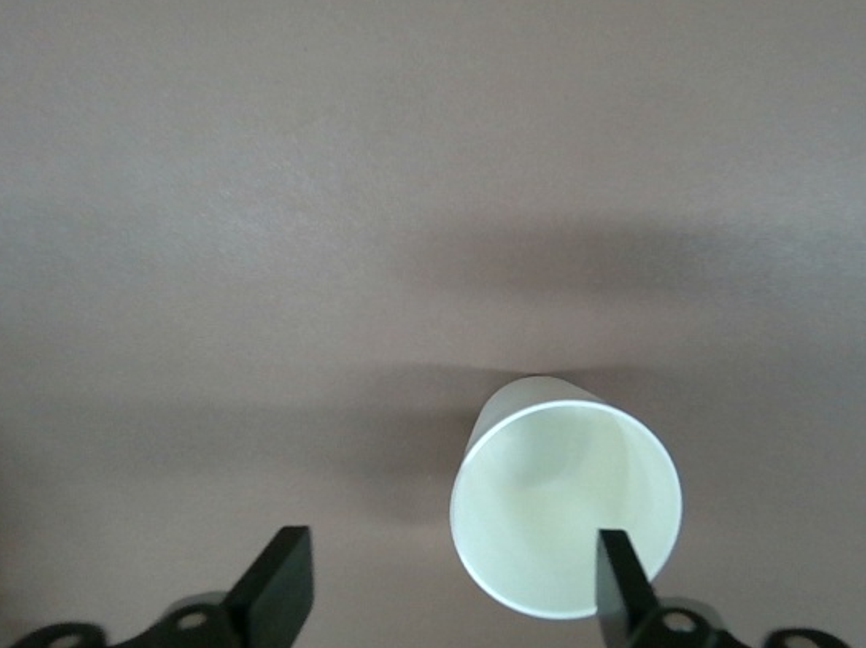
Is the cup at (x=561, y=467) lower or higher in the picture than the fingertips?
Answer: higher
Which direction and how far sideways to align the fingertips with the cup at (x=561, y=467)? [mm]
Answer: right: 42
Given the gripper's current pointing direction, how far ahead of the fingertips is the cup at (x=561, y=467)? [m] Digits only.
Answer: 0.119
